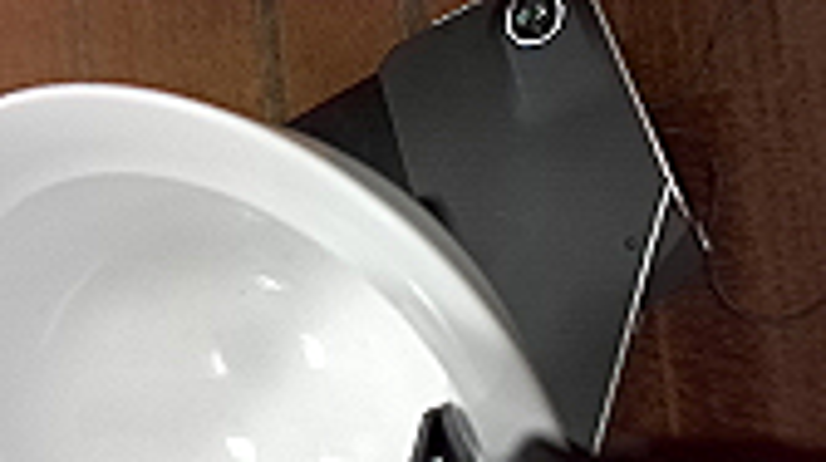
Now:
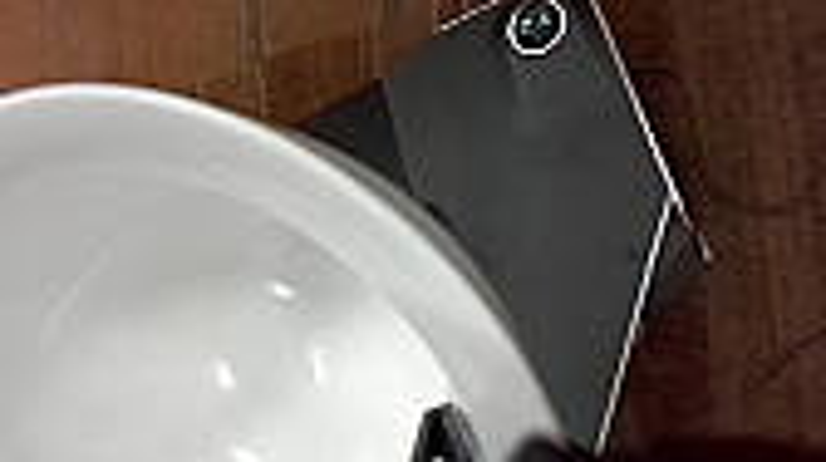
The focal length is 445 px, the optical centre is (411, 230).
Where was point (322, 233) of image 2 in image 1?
moved
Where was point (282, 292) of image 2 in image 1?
moved
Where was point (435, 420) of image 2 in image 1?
on the gripper
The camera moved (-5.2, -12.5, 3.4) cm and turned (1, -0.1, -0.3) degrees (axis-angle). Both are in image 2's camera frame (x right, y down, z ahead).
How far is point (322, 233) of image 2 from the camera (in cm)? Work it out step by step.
Match in image 1: it moved, so can't triangulate
Estimated depth ≈ 12.7 cm
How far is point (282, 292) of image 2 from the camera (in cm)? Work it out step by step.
Match in image 1: it moved, so can't triangulate
Estimated depth ≈ 16.0 cm
